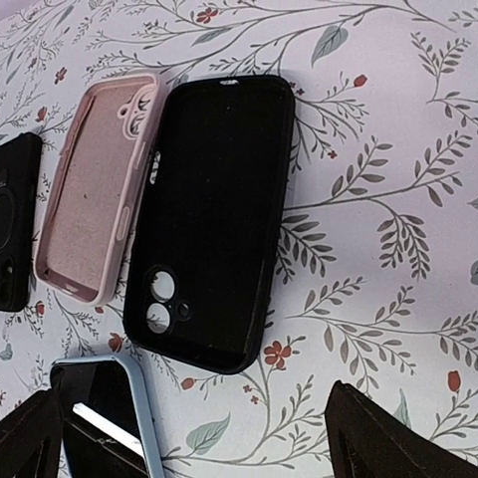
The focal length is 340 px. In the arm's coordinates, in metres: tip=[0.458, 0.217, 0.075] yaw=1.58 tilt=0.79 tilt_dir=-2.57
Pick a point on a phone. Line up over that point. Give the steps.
Phone: pixel (109, 427)
Where the gripper would land: (259, 370)
Offset right in the picture ≈ -0.086 m
Offset up in the picture ≈ -0.040 m
Picture right, in the arm's axes = (cos(yaw), sin(yaw)) = (cos(1.58), sin(1.58)) = (-0.009, 1.000)
Picture up, in the arm's axes = (-sin(yaw), cos(yaw)) = (-1.000, -0.009)
Move = offset right * picture right + offset up * picture up = -0.086 * (-0.009, 1.000) + (-0.040) * (-1.000, -0.009) = (0.041, -0.086) m
Target = tip + move = (0.458, 0.217) + (0.041, -0.086) = (0.499, 0.131) m
Distance to move = sqrt(0.041^2 + (-0.086)^2) = 0.095 m
Lined up to begin with (within 0.02 m)? 0.095 >= 0.02, so no
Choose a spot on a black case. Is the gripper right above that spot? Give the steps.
Black case: pixel (208, 226)
Where the gripper would land: (259, 370)
Offset right in the picture ≈ -0.021 m
Offset up in the picture ≈ 0.072 m
Picture right, in the arm's axes = (cos(yaw), sin(yaw)) = (cos(1.58), sin(1.58)) = (-0.009, 1.000)
Picture up, in the arm's axes = (-sin(yaw), cos(yaw)) = (-1.000, -0.009)
Move = offset right * picture right + offset up * picture up = -0.021 * (-0.009, 1.000) + 0.072 * (-1.000, -0.009) = (-0.072, -0.022) m
Target = tip + move = (0.458, 0.217) + (-0.072, -0.022) = (0.386, 0.195) m
Distance to move = sqrt((-0.072)^2 + (-0.022)^2) = 0.075 m
Lined up (within 0.02 m)? 0.075 >= 0.02, so no
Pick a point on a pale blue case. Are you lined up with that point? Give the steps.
Pale blue case: pixel (132, 368)
Where the gripper would land: (259, 370)
Offset right in the picture ≈ -0.069 m
Offset up in the picture ≈ -0.002 m
Picture right, in the arm's axes = (cos(yaw), sin(yaw)) = (cos(1.58), sin(1.58)) = (-0.009, 1.000)
Picture up, in the arm's axes = (-sin(yaw), cos(yaw)) = (-1.000, -0.009)
Move = offset right * picture right + offset up * picture up = -0.069 * (-0.009, 1.000) + (-0.002) * (-1.000, -0.009) = (0.003, -0.069) m
Target = tip + move = (0.458, 0.217) + (0.003, -0.069) = (0.461, 0.148) m
Distance to move = sqrt(0.003^2 + (-0.069)^2) = 0.069 m
Lined up (within 0.02 m)? 0.069 >= 0.02, so no
